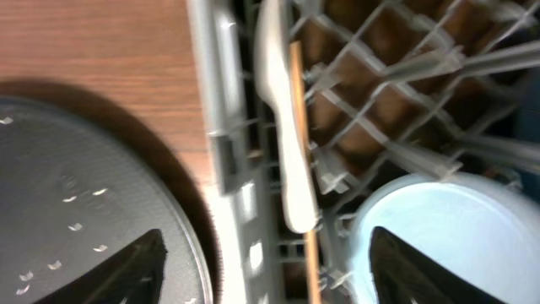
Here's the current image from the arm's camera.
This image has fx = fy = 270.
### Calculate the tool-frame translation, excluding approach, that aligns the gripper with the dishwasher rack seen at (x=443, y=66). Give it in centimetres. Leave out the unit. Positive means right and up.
+8.1, +5.4

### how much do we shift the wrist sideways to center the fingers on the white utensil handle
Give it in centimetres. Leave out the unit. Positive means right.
+2.2

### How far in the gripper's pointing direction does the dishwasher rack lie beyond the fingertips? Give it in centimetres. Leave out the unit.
5.9

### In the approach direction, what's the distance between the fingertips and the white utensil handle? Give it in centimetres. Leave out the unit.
10.1

